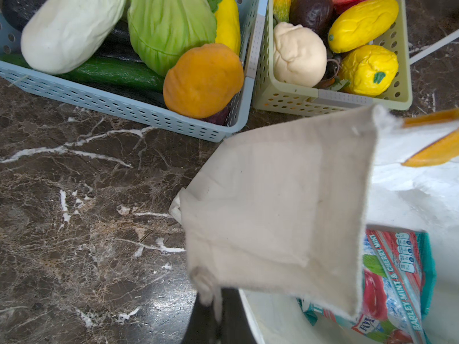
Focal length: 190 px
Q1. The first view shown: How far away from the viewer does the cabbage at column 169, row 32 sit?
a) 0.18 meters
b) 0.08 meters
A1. a

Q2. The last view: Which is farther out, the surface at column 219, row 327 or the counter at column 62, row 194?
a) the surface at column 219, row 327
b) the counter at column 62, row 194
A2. b

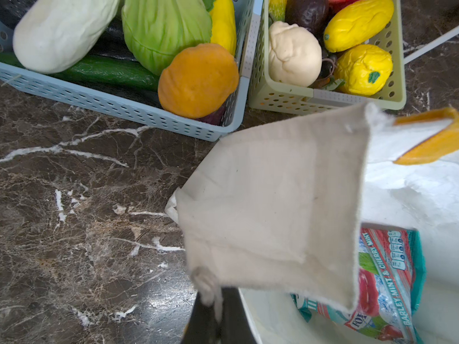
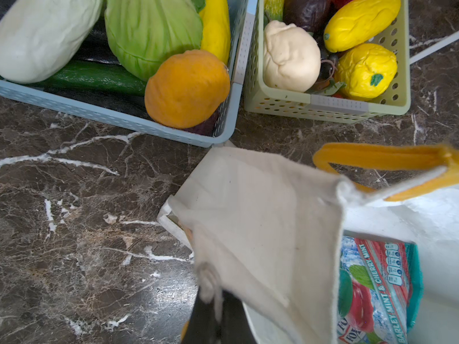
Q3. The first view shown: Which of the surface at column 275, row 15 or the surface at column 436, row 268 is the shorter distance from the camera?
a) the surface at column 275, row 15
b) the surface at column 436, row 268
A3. b

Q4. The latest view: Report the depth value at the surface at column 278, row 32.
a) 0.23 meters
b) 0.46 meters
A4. a

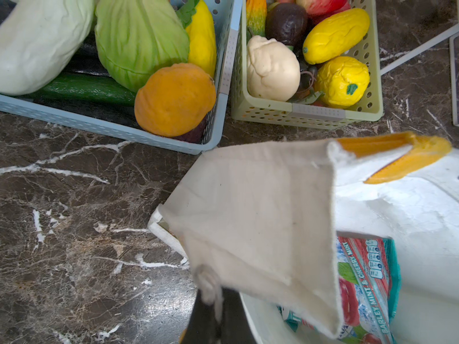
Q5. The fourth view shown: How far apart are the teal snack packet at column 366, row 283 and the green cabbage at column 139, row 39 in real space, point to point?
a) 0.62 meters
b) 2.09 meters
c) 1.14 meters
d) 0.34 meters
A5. d

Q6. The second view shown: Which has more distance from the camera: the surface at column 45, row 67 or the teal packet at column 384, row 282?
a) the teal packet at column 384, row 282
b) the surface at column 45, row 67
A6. a

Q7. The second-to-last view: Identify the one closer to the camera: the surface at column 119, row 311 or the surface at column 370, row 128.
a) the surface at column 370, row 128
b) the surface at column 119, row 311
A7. b

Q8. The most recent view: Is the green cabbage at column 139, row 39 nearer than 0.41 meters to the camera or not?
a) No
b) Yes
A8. b

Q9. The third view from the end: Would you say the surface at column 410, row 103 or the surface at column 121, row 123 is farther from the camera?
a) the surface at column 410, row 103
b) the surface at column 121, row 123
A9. a

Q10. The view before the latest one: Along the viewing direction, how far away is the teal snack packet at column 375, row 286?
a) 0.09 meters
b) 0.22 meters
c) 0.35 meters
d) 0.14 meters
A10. b

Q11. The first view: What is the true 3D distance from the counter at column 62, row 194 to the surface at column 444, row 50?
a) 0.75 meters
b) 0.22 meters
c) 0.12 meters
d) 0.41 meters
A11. a

